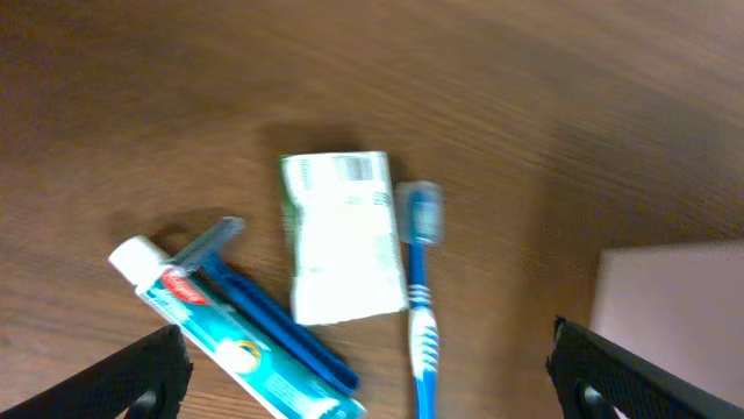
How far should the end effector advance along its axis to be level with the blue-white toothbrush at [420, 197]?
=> 12.9 cm
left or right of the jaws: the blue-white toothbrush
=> right
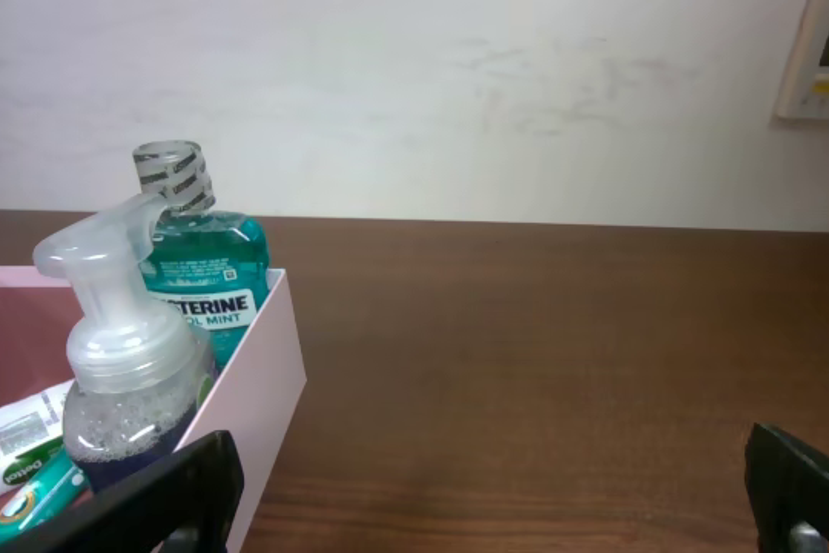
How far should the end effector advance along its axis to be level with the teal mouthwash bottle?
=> 18.3 cm
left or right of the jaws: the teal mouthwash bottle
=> left
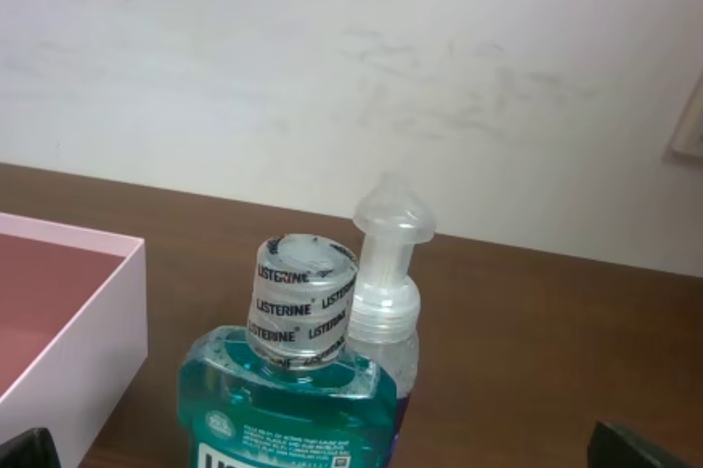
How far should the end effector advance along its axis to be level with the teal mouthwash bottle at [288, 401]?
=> 5.8 cm
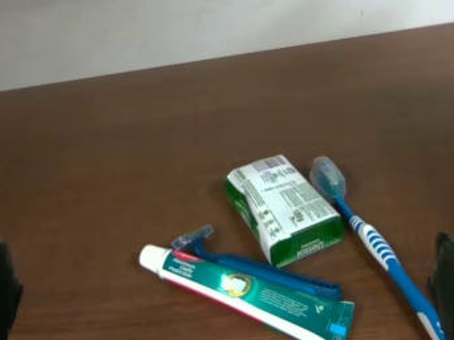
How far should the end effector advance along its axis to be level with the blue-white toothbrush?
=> 21.4 cm
